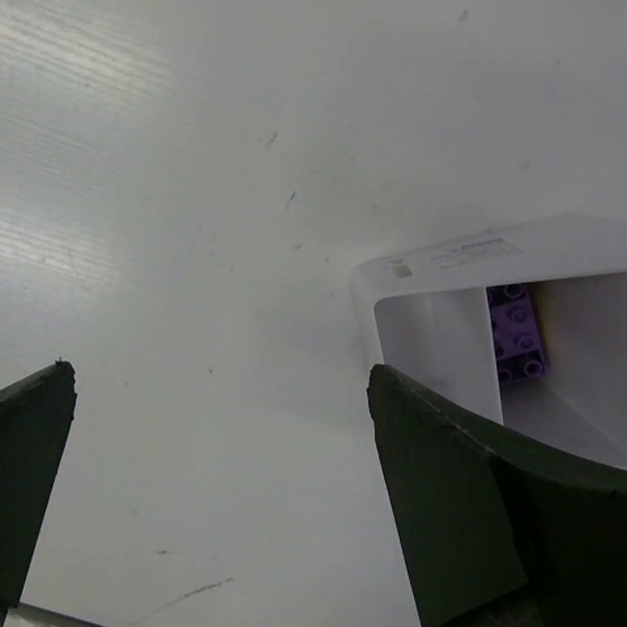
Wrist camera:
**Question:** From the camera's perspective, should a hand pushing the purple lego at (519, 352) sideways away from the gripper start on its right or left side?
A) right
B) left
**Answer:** B

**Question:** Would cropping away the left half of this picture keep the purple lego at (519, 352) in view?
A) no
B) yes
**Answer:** B

